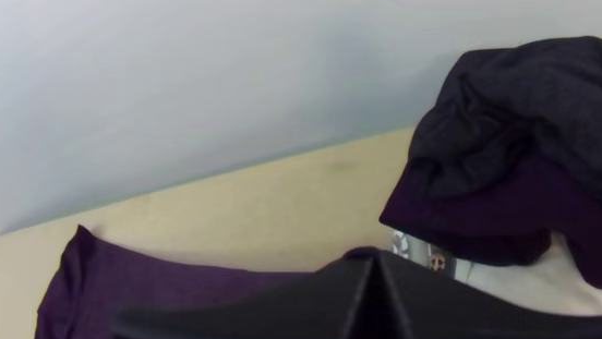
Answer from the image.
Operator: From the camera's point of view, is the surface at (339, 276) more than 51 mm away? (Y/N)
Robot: Y
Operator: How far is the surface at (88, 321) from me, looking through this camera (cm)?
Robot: 38.8 cm
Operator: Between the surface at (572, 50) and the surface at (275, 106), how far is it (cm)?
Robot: 36.6 cm
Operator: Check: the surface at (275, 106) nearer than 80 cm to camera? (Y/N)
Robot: Y
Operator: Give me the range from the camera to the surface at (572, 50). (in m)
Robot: 0.207 m
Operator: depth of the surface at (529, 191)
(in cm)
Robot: 19.3 cm
